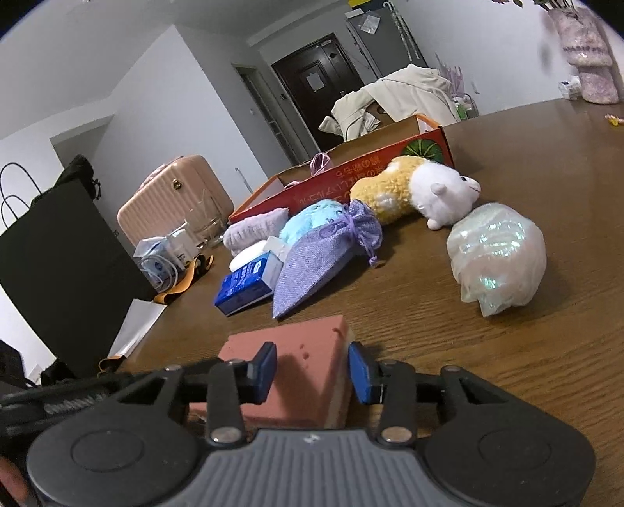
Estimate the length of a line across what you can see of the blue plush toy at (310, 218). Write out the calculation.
Actual size ≈ 8.2 cm
Edge pixels: (280, 238), (337, 202)
Apparent size = √((337 − 280)² + (238 − 202)²) = 67 px
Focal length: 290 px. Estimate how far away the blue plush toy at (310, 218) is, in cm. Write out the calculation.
Depth = focal length × actual size / apparent size = 290 × 8.2 / 67 = 35.5 cm
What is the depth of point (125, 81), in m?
2.242
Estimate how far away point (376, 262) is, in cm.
25.0
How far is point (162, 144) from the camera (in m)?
2.709
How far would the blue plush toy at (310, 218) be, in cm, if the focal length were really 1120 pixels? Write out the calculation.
Depth = focal length × actual size / apparent size = 1120 × 8.2 / 67 = 137.1 cm
